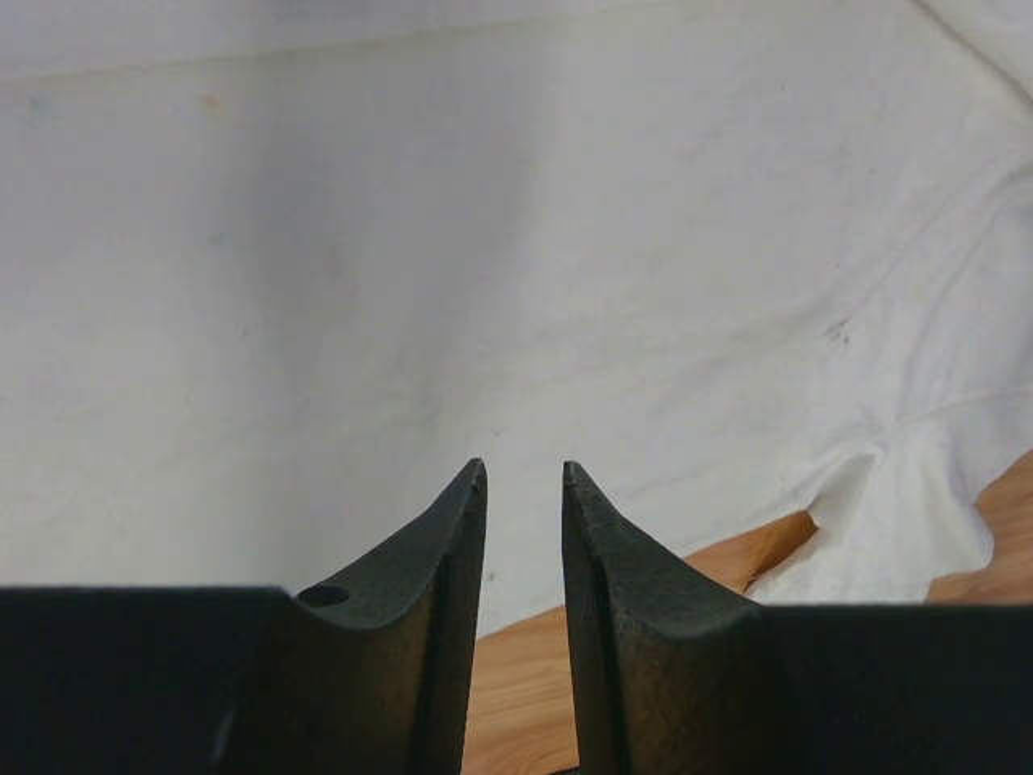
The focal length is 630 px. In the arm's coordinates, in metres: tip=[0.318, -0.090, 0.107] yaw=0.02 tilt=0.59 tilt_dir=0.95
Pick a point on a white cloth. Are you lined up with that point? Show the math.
White cloth: at (701, 249)
Where the gripper would land: (426, 352)
Error right in the image ≈ 0.117 m
Error up in the image ≈ 0.031 m
Image right, in the arm's axes = (cos(yaw), sin(yaw)) = (cos(0.02), sin(0.02)) = (1.000, 0.020)
Image up, in the arm's axes = (-sin(yaw), cos(yaw)) = (-0.020, 1.000)
Move = error right * image right + error up * image up = 0.117 * (1.000, 0.020) + 0.031 * (-0.020, 1.000) = (0.116, 0.033) m
Target = tip + move = (0.318, -0.090) + (0.116, 0.033) = (0.434, -0.057) m
Length of the move = sqrt(0.116^2 + 0.033^2) = 0.121 m
Lined up (within 0.02 m)? 0.121 >= 0.02, so no
